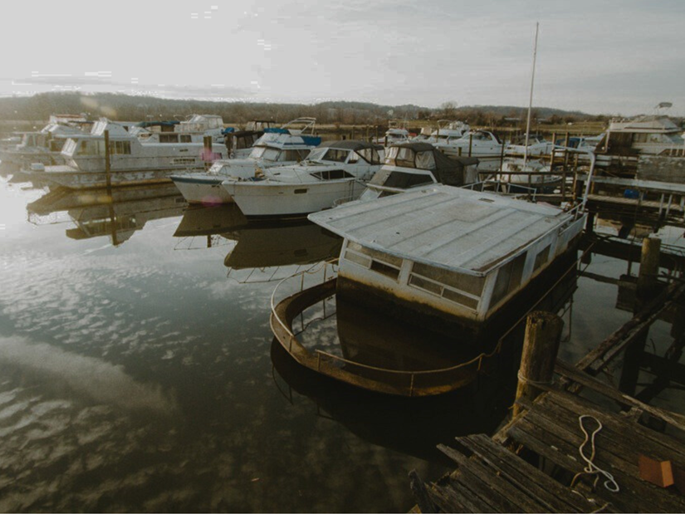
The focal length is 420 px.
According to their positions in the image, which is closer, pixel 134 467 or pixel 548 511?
pixel 548 511

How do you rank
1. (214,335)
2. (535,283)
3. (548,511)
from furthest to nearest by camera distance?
(535,283), (214,335), (548,511)

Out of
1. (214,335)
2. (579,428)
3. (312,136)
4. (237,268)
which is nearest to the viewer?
(579,428)

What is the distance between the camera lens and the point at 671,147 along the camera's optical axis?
21187mm

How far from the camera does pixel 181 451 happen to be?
688 centimetres

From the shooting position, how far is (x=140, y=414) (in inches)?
301

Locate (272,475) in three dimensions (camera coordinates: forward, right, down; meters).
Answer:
(6.54, -1.11, 3.44)

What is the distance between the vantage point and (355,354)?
10091 millimetres

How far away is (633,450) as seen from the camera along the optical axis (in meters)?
5.35

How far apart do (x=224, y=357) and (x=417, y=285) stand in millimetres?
4998

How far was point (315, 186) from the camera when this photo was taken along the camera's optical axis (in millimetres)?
21378

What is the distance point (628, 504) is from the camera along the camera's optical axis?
461cm

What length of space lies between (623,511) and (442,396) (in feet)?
13.4

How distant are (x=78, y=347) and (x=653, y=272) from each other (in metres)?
15.5

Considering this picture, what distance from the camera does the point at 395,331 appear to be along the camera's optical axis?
1102 cm

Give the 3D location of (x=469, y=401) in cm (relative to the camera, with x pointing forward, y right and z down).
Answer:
(866, 257, 294)

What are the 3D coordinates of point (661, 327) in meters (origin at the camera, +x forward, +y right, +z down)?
(11.86, 8.66, 1.92)

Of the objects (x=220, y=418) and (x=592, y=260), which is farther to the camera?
(x=592, y=260)

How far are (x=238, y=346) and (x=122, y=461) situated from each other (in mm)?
3824

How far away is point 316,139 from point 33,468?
25.7 metres

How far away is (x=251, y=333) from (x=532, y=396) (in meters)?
6.77

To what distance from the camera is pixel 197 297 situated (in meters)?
12.7

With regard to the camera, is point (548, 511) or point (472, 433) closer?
point (548, 511)
